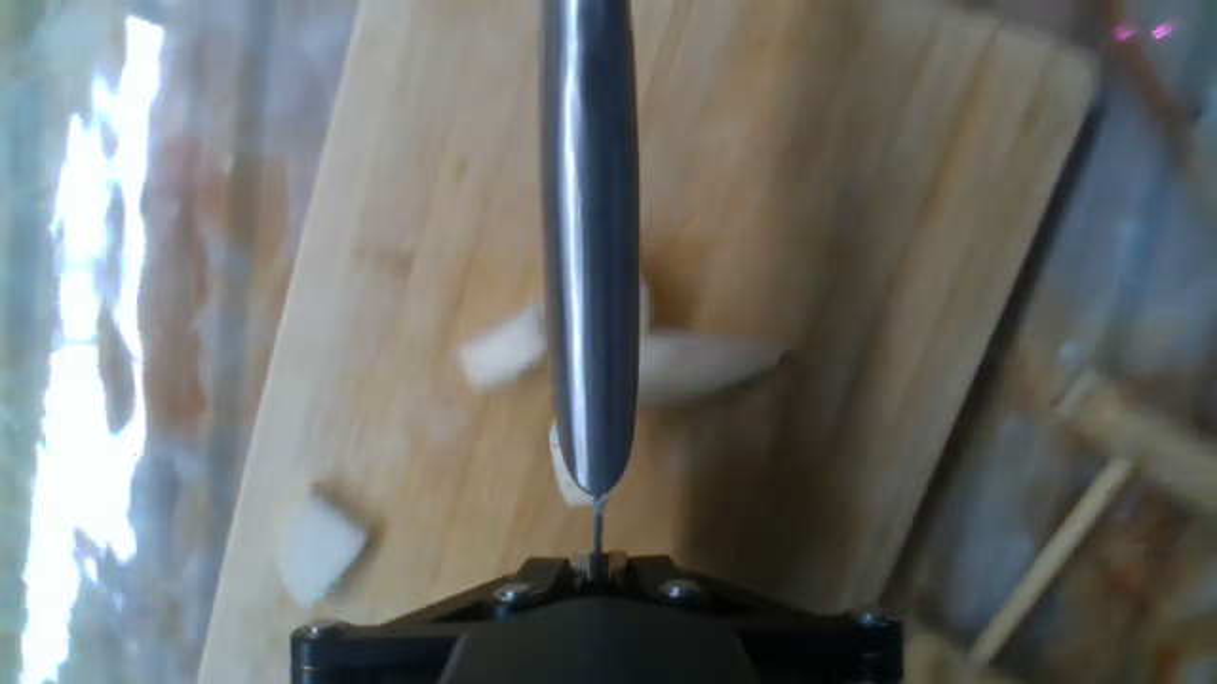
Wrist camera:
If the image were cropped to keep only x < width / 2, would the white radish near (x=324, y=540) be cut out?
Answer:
no
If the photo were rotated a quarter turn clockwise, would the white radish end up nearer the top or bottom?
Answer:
top
